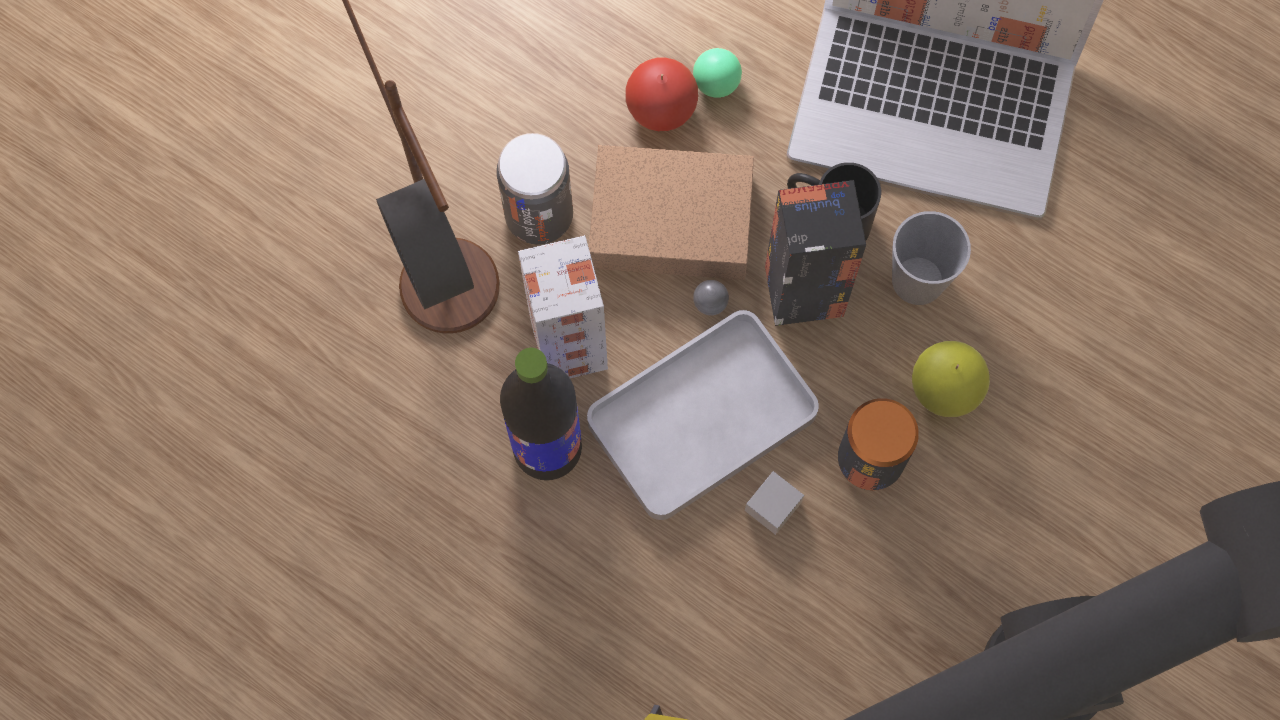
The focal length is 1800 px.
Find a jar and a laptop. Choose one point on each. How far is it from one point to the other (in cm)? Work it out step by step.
Jar: at (535, 188), depth ≈ 192.3 cm
Laptop: at (944, 95), depth ≈ 209.8 cm
Gap in the image plane ≈ 48.2 cm
Depth gap = 209.8 − 192.3 = 17.5 cm
Straight-line distance = √(gap in the image plane² + depth gap²) = √(48.2² + 17.5²) = 51.3 cm
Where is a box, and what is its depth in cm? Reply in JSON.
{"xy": [814, 252], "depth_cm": 181.9}
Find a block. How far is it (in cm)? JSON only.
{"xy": [774, 502], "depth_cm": 193.0}
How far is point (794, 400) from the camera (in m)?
1.995
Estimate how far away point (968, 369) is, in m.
1.930
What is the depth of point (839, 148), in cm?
207.9
